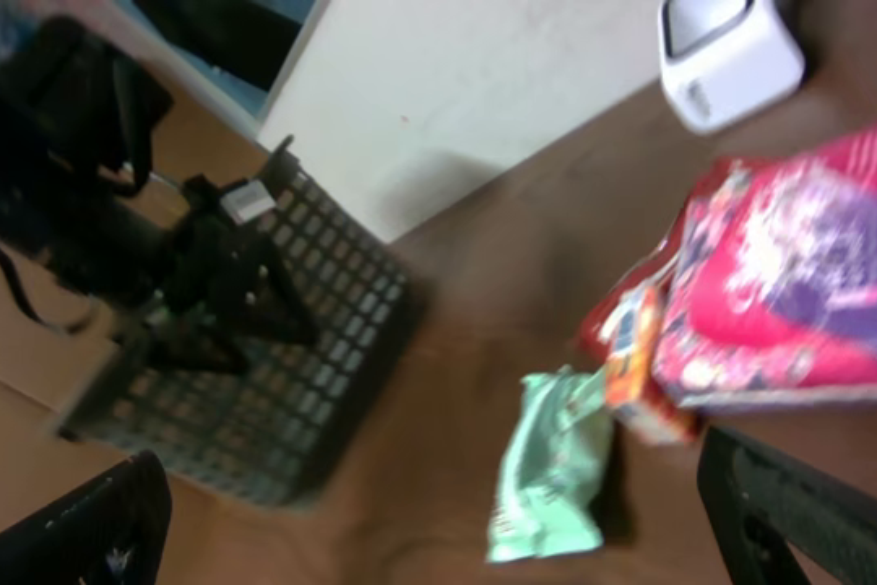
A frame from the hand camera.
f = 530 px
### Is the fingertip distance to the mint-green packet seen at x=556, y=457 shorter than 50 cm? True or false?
True.

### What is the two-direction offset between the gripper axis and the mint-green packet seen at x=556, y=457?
Right by 7.6 cm / down by 13.7 cm.

